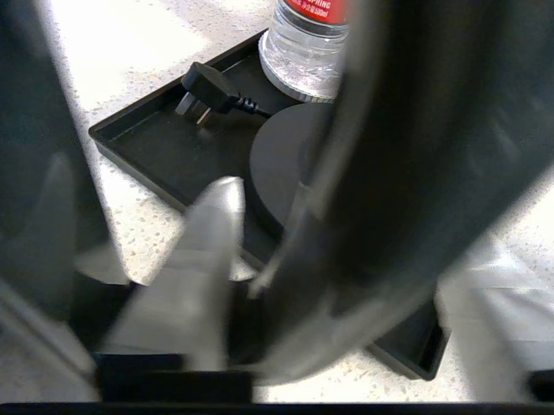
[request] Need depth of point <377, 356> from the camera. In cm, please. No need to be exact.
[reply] 21 cm.
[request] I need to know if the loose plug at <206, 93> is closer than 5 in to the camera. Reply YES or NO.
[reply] NO.
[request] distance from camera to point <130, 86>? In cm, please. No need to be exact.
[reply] 28 cm.
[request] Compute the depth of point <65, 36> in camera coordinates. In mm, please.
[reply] 299 mm.
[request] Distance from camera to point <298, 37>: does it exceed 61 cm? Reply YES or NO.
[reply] NO.
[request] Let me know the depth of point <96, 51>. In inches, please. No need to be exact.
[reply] 12 in.
